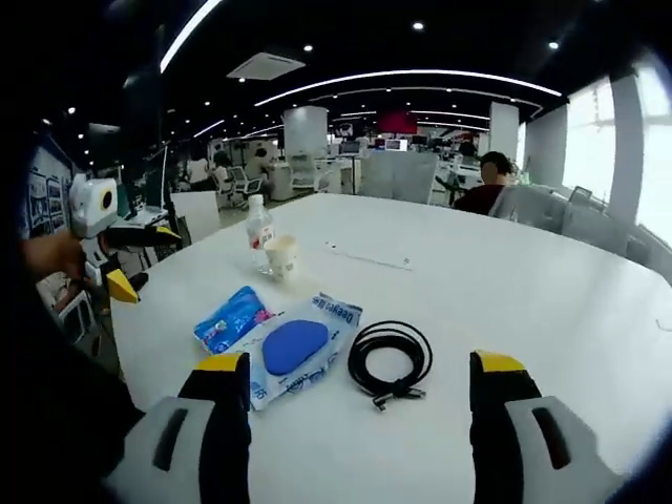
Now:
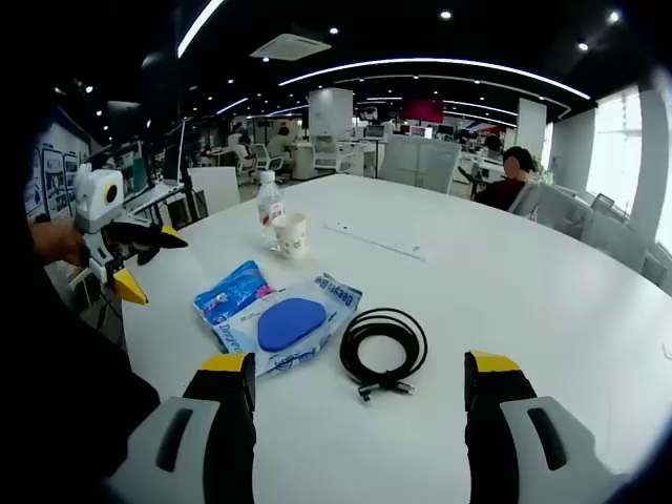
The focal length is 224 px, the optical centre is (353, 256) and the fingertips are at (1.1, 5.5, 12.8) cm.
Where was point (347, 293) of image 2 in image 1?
[347, 310]
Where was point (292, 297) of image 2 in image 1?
[293, 320]
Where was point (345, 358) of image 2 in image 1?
[356, 372]
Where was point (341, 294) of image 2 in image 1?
[341, 312]
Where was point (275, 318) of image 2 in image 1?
[279, 342]
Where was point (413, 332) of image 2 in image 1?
[416, 341]
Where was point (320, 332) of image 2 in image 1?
[326, 351]
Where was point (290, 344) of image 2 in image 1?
[298, 366]
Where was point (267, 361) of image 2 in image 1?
[277, 385]
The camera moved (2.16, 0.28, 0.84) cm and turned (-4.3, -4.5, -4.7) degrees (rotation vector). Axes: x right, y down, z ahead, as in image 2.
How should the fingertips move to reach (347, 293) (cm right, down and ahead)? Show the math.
Same point in image 1: (347, 310)
Lens distortion: small
Corrected for the turn = (347, 310) rotated by (4.3, 4.5, 4.7) degrees = (361, 293)
Parallax in x = 361 - 347 = 14 px
Pixels from centre = 361 - 353 = 8 px
Depth = (focal length * move right - pixels from centre * move ahead) / parallax = (224 * 2.16 - 8 * 0.84) / 14 = (483.84 - 6.72) / 14 = 477.12 / 14 = 34.1 cm
Right of the camera = (x - centre x) * depth / focal length = (347 - 353) * 34.1 / 224 = -0.9 cm
Down from the camera = (y - centre y) * depth / focal length = (293 - 256) * 34.1 / 224 = 5.6 cm
From the fingertips = (right, down, depth) - fingertips = (-0.9, 5.6, 34.1) - (1.1, 5.5, 12.8) = (-2.0, 0.1, 21.3) cm
Is that point where the fingertips would close? no
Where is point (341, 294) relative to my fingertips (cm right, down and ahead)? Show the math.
Same point in image 1: (341, 312)
Lens distortion: small
Corrected for the turn = (341, 312) rotated by (4.3, 4.5, 4.7) degrees = (355, 294)
Parallax in x = 355 - 341 = 14 px
Pixels from centre = 355 - 353 = 2 px
Depth = (focal length * move right - pixels from centre * move ahead) / parallax = (224 * 2.16 - 2 * 0.84) / 14 = (483.84 - 1.68) / 14 = 482.16 / 14 = 34.4 cm
Right of the camera = (x - centre x) * depth / focal length = (341 - 353) * 34.4 / 224 = -1.8 cm
Down from the camera = (y - centre y) * depth / focal length = (294 - 256) * 34.4 / 224 = 5.8 cm
From the fingertips = (right, down, depth) - fingertips = (-1.8, 5.8, 34.4) - (1.1, 5.5, 12.8) = (-2.9, 0.3, 21.6) cm
Is that point where the fingertips would close? no
